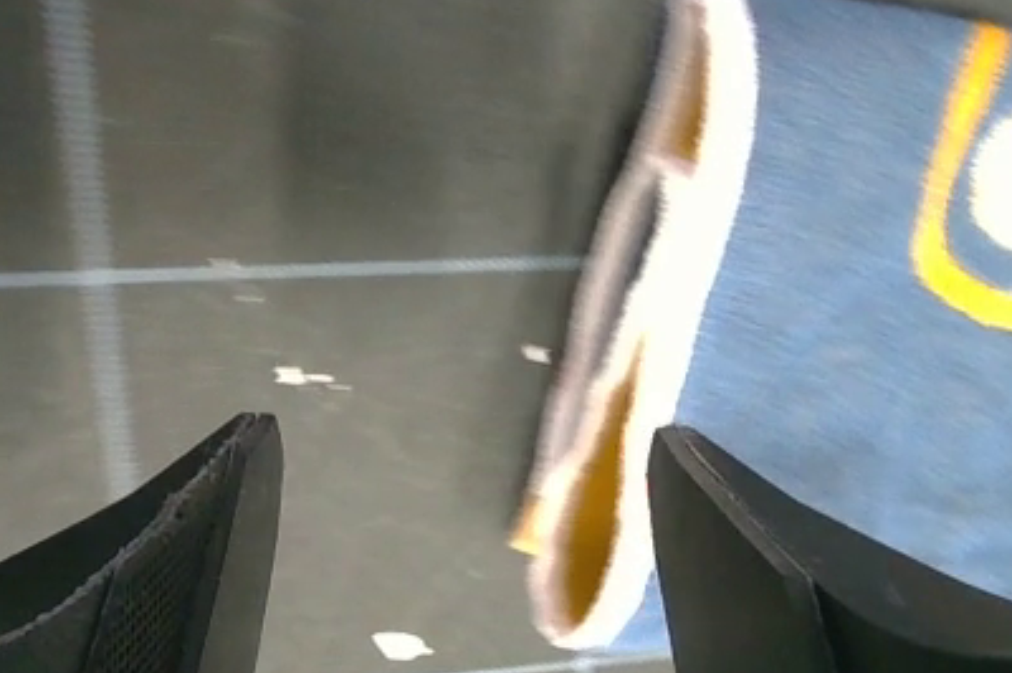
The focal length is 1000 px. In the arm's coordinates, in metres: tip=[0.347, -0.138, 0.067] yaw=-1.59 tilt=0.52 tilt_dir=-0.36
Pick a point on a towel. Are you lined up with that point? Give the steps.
Towel: pixel (957, 271)
Going straight down, the gripper lands at: (414, 305)
Gap right in the picture: about 0.110 m
Gap up in the picture: about 0.005 m
Picture right, in the arm's axes = (cos(yaw), sin(yaw)) = (cos(-1.59), sin(-1.59)) = (-0.019, -1.000)
Picture up, in the arm's axes = (-sin(yaw), cos(yaw)) = (1.000, -0.019)
Move = gap right * picture right + gap up * picture up = 0.110 * (-0.019, -1.000) + 0.005 * (1.000, -0.019) = (0.003, -0.110) m
New position = tip + move = (0.347, -0.138) + (0.003, -0.110) = (0.350, -0.248) m
Distance to move = sqrt(0.003^2 + (-0.110)^2) = 0.110 m
Lined up (within 0.02 m)? 0.110 >= 0.02, so no
